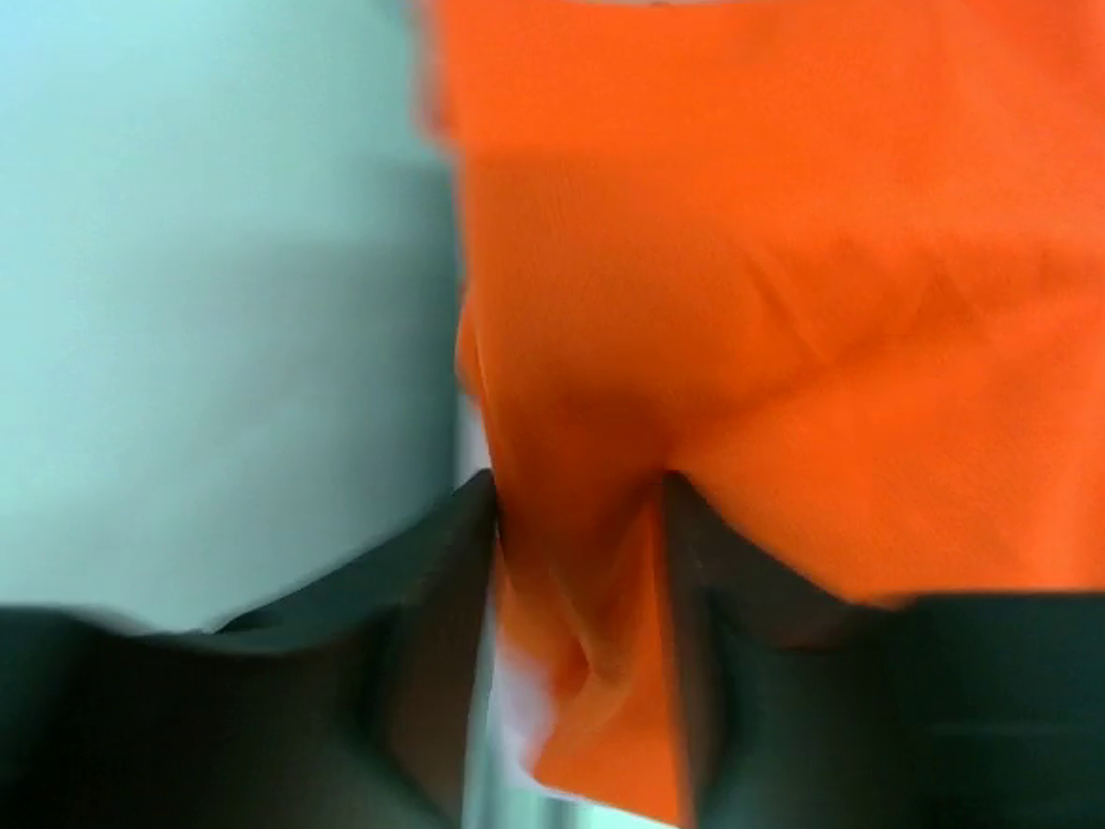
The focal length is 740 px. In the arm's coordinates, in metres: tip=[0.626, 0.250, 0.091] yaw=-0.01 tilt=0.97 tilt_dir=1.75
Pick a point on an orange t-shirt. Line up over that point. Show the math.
Orange t-shirt: at (846, 252)
Going straight down, the gripper lands at: (577, 485)
Gap right in the picture ≈ 0.053 m
Gap up in the picture ≈ 0.051 m
Picture right, in the arm's axes = (cos(yaw), sin(yaw)) = (cos(-0.01), sin(-0.01)) = (1.000, -0.010)
Picture up, in the arm's axes = (-sin(yaw), cos(yaw)) = (0.010, 1.000)
Move = gap right * picture right + gap up * picture up = 0.053 * (1.000, -0.010) + 0.051 * (0.010, 1.000) = (0.054, 0.050) m
Target = tip + move = (0.626, 0.250) + (0.054, 0.050) = (0.680, 0.300) m
Length of the move = sqrt(0.054^2 + 0.050^2) = 0.074 m
Lined up before the move (within 0.02 m)? 0.074 >= 0.02, so no
